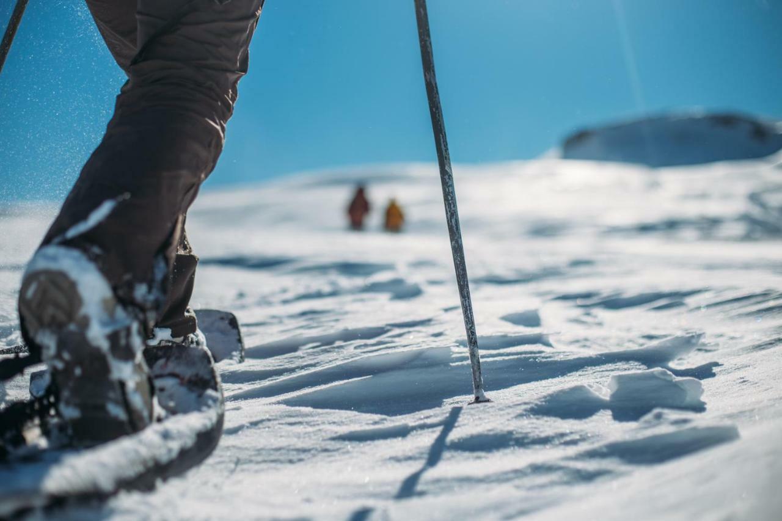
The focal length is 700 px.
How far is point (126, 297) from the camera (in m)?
0.835
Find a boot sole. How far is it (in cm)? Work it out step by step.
Pixel: (75, 361)
Edge pixels: (34, 273), (111, 439)
Apparent span = √((111 − 34)² + (439 − 273)²) = 183 px
Physical span ≈ 21.3 cm
Depth = focal length × physical span / apparent span = 700 × 21.3 / 183 = 81.5 cm
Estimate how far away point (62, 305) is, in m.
0.797
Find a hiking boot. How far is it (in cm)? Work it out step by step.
Pixel: (86, 346)
Edge pixels: (45, 247), (122, 435)
Apparent span = √((122 − 45)² + (435 − 247)²) = 203 px
Physical span ≈ 23.6 cm
Depth = focal length × physical span / apparent span = 700 × 23.6 / 203 = 81.4 cm
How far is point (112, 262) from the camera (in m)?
0.823
